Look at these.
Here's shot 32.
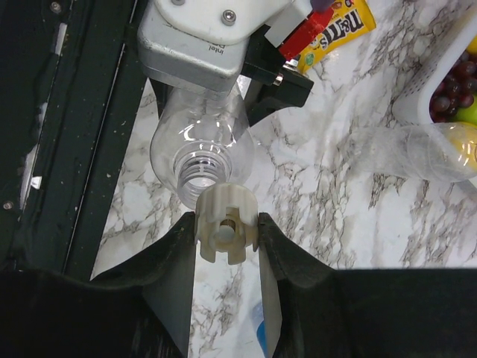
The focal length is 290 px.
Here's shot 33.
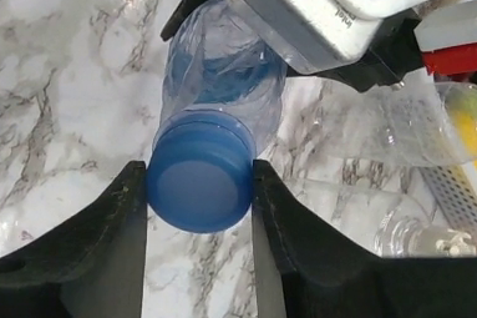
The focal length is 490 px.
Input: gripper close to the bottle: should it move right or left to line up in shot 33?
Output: right
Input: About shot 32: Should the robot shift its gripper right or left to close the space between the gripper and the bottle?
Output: right
